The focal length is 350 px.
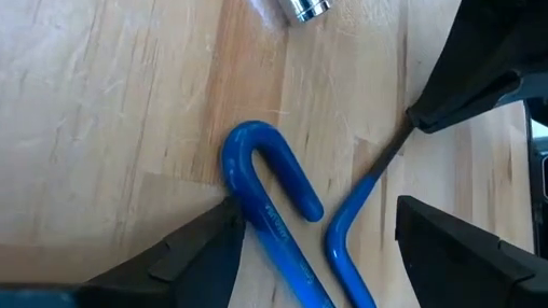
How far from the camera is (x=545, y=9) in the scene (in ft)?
0.46

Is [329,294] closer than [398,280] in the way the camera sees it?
Yes

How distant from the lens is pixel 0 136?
77 mm

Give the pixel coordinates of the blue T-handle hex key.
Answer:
(270, 208)

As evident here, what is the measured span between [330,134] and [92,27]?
0.09 m

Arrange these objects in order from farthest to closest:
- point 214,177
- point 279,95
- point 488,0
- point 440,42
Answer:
point 440,42, point 488,0, point 279,95, point 214,177

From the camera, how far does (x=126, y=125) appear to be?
0.09m

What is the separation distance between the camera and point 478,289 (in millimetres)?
65

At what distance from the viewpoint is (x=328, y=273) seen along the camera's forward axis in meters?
0.14

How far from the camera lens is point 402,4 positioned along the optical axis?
19.7cm

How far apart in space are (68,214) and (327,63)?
4.31 inches

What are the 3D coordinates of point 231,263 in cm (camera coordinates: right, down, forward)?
(-1.1, 2.8, 9.0)

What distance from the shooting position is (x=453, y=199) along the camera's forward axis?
213 mm

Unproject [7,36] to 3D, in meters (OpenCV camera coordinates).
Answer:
(-0.059, -0.026, 0.079)

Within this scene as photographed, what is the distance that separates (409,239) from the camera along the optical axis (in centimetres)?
9.4

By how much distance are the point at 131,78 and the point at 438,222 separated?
87mm

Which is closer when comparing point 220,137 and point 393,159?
point 220,137

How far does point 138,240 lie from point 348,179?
0.292ft
